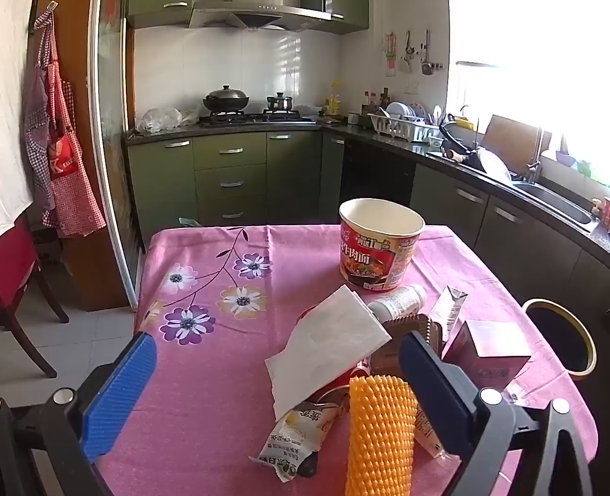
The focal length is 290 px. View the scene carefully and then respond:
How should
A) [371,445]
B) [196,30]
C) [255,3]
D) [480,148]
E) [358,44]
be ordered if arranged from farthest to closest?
[358,44] > [196,30] > [255,3] > [480,148] > [371,445]

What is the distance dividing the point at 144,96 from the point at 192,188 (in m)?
0.890

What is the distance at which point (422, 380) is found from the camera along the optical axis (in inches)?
3.46

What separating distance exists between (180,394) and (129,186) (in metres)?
1.743

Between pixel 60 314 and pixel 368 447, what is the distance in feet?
5.373

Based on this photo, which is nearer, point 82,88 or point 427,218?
point 82,88

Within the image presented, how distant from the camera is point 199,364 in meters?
0.300

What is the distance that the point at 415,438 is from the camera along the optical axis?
0.216 meters

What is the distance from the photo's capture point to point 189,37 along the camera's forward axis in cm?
164.9

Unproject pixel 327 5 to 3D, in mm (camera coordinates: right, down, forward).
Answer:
(220, -1792, 1615)

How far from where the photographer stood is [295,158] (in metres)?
1.934

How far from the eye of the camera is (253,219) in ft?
6.565

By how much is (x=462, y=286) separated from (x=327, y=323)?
31.7cm

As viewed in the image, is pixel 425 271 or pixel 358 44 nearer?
pixel 425 271

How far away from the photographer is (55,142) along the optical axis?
76.1 cm

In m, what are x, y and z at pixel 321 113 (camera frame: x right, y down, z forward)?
(0.146, -1.039, 2.104)

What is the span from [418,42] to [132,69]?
2.042 meters

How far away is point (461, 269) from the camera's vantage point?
0.514 m

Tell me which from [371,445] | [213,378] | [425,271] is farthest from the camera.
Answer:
[425,271]

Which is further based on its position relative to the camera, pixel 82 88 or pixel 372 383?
pixel 82 88

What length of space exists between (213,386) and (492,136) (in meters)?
1.703

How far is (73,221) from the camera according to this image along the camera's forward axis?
3.086ft

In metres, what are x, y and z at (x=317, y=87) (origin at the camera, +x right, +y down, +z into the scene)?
(0.133, -1.383, 2.252)
